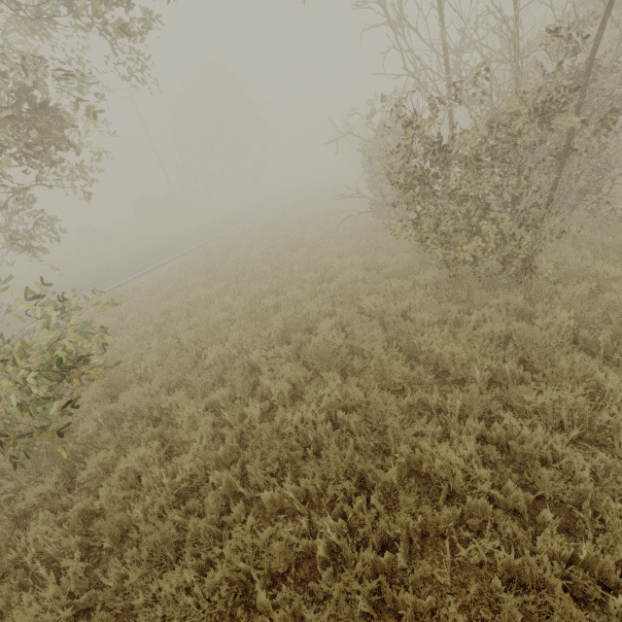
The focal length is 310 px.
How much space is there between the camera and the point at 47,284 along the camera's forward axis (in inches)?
180

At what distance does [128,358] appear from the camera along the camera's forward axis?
7.79 metres

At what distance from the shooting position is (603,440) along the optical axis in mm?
3615

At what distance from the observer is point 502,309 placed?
5.77 meters

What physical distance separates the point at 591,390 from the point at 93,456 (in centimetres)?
694

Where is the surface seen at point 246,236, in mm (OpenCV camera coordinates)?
(-3705, -4262, 17828)

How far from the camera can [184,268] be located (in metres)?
13.3

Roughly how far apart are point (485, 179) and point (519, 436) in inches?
169

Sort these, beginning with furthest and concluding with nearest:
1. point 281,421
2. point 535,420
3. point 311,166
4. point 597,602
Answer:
point 311,166, point 281,421, point 535,420, point 597,602

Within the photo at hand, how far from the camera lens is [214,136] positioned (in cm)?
3428

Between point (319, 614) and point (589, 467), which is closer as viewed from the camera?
point (319, 614)

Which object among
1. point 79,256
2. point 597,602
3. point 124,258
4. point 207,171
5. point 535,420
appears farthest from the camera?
point 207,171

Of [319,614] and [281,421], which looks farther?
[281,421]

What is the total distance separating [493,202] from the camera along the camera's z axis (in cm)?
557

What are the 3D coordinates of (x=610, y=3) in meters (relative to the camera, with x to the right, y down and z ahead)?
(3.84, -3.94, 3.98)

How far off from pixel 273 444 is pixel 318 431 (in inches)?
24.6

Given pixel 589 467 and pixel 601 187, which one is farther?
pixel 601 187

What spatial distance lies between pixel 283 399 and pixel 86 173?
20.1 feet

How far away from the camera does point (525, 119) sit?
4.70m

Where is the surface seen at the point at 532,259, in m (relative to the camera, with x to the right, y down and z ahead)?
(3.87, -0.89, 5.45)

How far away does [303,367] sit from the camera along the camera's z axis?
595 cm

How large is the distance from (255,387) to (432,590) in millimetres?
3972
